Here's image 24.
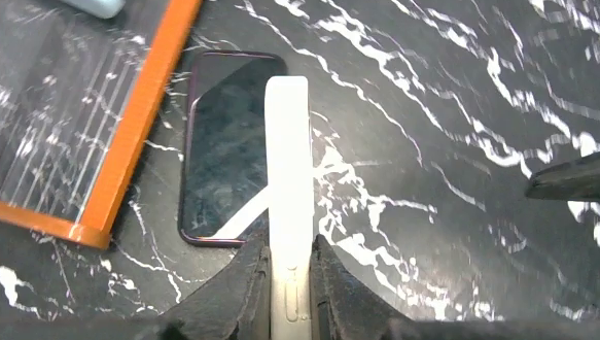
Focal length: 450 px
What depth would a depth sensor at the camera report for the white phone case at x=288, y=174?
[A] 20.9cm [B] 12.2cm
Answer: [B]
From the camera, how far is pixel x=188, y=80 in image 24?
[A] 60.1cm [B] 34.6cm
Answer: [B]
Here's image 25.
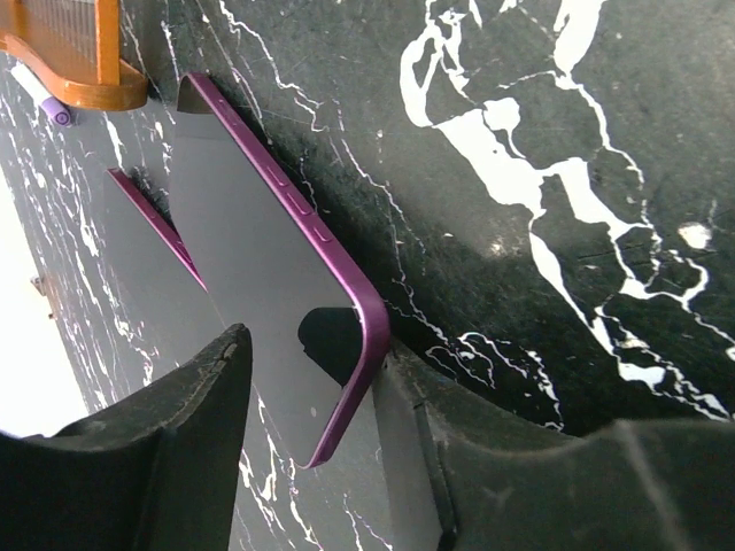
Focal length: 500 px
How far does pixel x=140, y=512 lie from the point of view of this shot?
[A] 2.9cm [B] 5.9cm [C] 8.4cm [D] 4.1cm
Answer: [B]
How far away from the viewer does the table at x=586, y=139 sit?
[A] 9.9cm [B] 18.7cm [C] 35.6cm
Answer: [A]
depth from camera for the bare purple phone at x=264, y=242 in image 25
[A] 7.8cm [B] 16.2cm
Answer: [B]
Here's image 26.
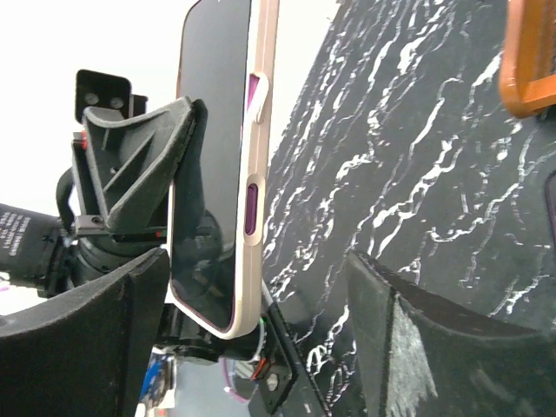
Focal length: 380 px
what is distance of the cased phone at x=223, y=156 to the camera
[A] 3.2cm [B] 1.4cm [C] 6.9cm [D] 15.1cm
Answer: [D]
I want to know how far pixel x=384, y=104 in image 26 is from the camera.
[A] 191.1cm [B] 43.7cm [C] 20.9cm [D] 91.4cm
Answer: [B]
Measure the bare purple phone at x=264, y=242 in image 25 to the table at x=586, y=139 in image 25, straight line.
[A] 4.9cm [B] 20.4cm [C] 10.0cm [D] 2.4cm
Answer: [C]
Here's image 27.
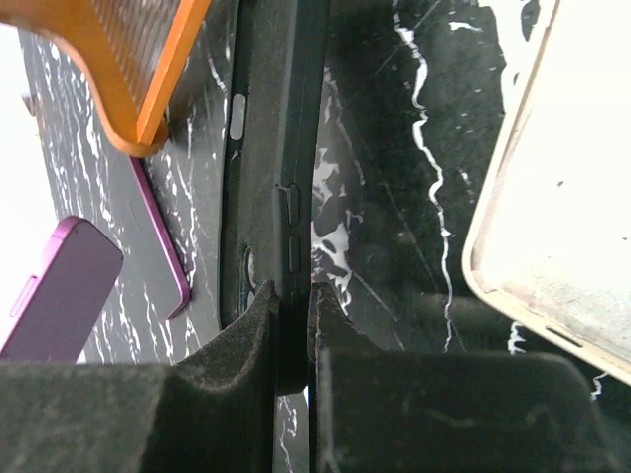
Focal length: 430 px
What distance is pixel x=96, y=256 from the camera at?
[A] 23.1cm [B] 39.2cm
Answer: [A]
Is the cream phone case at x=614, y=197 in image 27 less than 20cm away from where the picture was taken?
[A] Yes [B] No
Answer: [A]
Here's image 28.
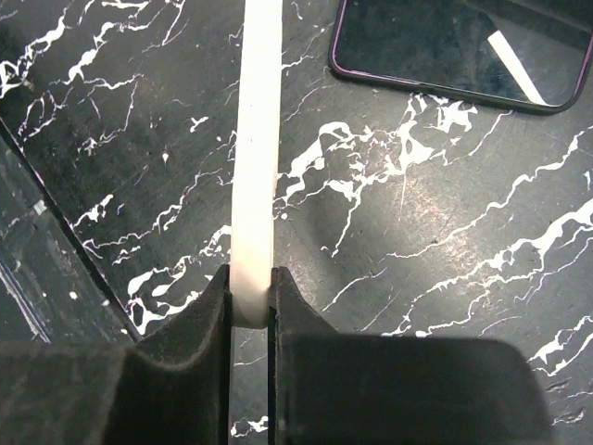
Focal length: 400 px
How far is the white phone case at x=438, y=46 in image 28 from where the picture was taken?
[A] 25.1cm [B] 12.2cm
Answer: [A]
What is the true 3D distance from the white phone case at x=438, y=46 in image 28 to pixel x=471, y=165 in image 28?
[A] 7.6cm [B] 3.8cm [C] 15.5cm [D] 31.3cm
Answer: [A]
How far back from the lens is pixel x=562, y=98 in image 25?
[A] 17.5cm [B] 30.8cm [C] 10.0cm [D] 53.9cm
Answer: [C]
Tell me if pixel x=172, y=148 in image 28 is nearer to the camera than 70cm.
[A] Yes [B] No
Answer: [A]
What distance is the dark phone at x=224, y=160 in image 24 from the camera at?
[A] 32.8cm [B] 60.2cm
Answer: [A]
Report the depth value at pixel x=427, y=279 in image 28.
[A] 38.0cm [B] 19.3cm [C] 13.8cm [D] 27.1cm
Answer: [D]
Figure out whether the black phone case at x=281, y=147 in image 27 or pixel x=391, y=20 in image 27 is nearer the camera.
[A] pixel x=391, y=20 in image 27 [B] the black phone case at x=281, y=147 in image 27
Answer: [B]
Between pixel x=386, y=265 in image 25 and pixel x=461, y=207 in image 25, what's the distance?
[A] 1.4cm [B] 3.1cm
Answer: [B]
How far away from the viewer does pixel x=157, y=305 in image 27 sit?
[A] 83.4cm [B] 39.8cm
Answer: [B]
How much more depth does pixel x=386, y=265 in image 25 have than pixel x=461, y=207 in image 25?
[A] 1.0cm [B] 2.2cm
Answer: [B]
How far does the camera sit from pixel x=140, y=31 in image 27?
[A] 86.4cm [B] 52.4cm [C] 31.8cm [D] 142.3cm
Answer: [C]
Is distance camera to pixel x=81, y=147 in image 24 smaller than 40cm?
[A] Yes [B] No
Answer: [A]
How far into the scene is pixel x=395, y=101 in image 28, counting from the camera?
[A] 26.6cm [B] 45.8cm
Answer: [A]
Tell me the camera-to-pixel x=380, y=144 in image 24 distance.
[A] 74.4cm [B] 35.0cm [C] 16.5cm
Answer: [B]
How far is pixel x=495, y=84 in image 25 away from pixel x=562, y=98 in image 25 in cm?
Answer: 1.5cm
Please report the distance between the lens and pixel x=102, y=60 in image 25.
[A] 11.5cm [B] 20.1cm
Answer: [B]
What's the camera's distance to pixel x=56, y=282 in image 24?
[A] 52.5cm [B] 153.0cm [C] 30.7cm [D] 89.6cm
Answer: [C]
